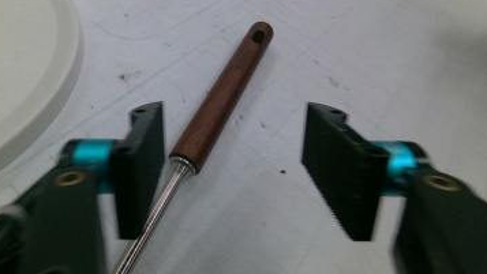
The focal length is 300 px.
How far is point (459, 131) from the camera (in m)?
0.214
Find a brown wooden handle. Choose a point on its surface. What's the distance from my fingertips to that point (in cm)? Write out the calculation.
Where the fingertips would meet: pixel (231, 130), depth ≈ 11.4 cm
Brown wooden handle: pixel (194, 145), depth ≈ 14.9 cm
Ahead = object depth − fingertip depth = 14.9 − 11.4 = 3.5 cm
Right of the fingertips ≈ -1.5 cm
Down from the fingertips ≈ 1.0 cm
Total distance = √(ahead² + right² + down²) = √(3.5² + (-1.5)² + 1.0²) = 3.9 cm
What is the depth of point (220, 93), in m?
0.172
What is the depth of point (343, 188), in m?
0.077
